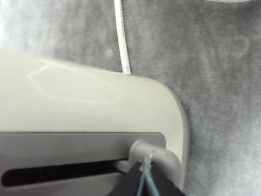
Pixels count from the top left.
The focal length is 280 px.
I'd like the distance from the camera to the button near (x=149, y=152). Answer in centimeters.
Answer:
~14 centimeters
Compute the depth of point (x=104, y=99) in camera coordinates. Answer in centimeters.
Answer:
~15 centimeters
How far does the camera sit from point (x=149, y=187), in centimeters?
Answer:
~11 centimeters
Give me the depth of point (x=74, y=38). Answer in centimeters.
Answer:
~35 centimeters
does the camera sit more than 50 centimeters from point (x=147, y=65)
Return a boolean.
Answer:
false
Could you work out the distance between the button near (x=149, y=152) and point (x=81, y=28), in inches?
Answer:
~9 inches
